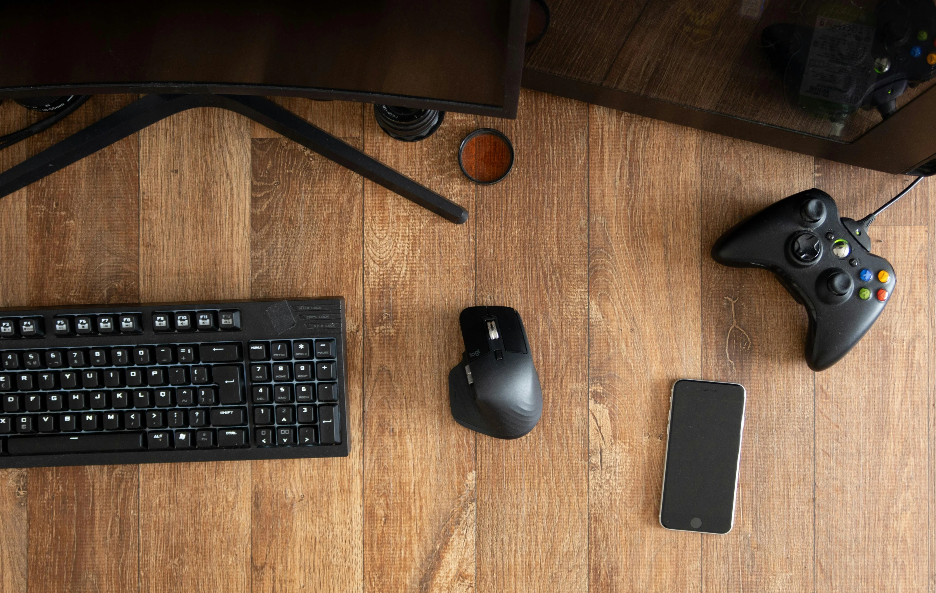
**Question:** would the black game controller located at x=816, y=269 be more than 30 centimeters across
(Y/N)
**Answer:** N

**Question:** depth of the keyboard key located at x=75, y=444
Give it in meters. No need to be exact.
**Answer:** 0.75 meters from the camera.

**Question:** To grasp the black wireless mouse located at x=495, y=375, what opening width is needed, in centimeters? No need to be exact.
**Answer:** 8 centimeters wide.

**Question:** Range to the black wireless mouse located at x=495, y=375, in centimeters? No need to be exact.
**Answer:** It's about 74 centimeters away.

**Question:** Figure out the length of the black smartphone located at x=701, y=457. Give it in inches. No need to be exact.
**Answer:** 6 inches.

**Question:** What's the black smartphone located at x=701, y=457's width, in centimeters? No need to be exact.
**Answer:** roughly 7 centimeters

